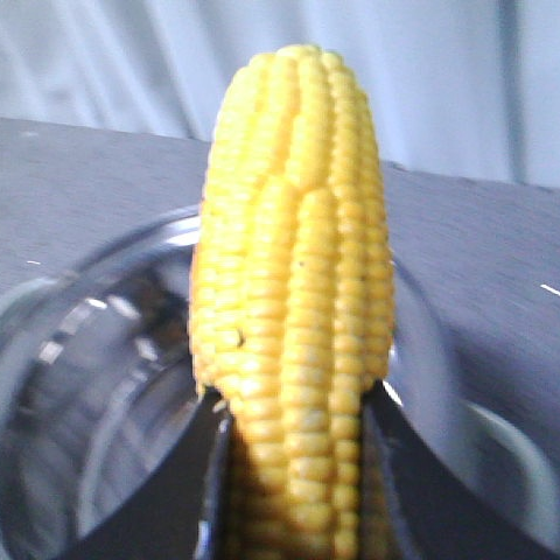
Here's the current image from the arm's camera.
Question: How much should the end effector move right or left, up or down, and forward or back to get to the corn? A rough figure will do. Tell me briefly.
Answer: 0 inches right, 1 inch up and 0 inches back, gripper frame.

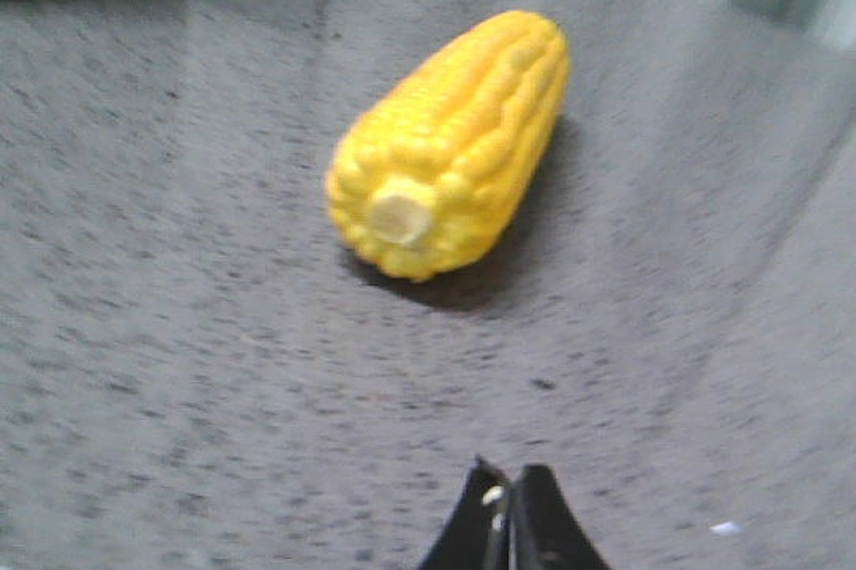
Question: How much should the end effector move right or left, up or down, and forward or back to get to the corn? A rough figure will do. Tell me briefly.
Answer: 1 inch left, 1 inch up and 4 inches forward, gripper frame.

